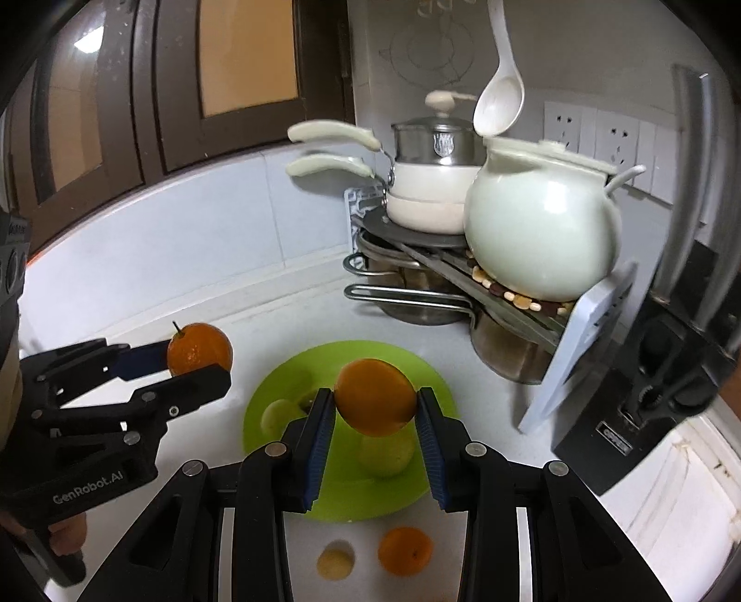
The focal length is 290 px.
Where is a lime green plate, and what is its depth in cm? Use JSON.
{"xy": [351, 494], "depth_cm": 21.3}
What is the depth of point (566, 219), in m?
0.159
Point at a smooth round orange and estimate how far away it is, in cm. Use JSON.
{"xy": [374, 396], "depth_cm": 10.8}
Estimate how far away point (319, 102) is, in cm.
39.8
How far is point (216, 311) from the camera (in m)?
0.442
